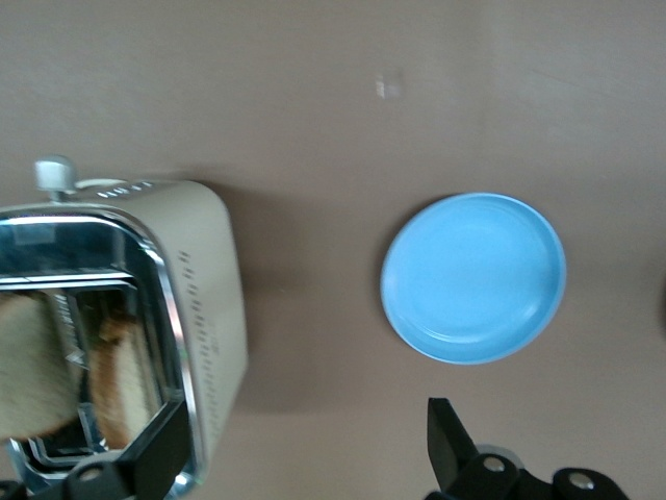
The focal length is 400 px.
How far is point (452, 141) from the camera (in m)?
0.418
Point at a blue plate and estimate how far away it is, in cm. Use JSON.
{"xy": [475, 270], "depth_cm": 45.2}
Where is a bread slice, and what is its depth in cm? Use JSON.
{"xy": [37, 391], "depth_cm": 27.9}
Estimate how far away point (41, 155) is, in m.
0.421
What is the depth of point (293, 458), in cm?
53.6
